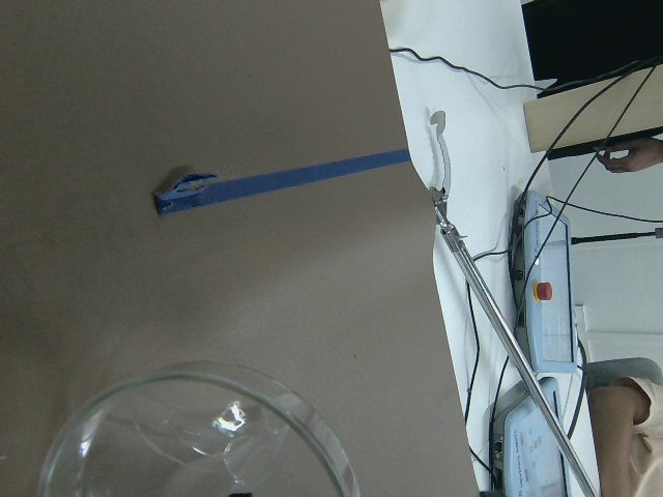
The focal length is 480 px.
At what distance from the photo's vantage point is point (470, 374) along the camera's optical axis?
0.65m

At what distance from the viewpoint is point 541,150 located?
87.4 cm

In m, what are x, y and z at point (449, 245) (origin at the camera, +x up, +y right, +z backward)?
(0.006, 0.146, -0.596)

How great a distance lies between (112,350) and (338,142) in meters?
0.19

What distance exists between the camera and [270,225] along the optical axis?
26.6 cm

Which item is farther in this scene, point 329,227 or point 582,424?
point 582,424

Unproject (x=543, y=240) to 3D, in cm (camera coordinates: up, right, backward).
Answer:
(1.6, 34.5, -78.4)

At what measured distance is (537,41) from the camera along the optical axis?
1017 mm

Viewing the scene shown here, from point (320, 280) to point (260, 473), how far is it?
11.2 cm

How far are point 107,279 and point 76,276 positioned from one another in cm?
1.2

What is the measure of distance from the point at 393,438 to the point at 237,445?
0.14 m

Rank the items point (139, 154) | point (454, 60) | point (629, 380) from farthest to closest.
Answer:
point (629, 380), point (454, 60), point (139, 154)

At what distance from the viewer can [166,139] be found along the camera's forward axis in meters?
0.22

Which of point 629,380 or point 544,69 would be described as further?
point 629,380

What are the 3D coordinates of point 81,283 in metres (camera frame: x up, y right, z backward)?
(-0.013, -0.100, -0.191)

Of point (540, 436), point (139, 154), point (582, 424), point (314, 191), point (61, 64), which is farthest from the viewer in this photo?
point (582, 424)

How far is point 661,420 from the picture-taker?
114.7 cm

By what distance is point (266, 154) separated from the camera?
26.8 cm

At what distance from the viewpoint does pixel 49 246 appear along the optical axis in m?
0.18

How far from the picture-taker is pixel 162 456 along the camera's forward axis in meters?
0.21

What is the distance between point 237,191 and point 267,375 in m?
0.10

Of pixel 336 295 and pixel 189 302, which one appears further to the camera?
pixel 336 295
